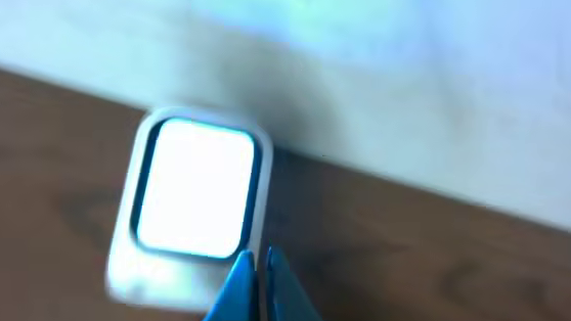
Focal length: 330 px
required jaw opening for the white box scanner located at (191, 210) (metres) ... 0.09
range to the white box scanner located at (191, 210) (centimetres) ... 20
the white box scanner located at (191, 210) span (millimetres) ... 124
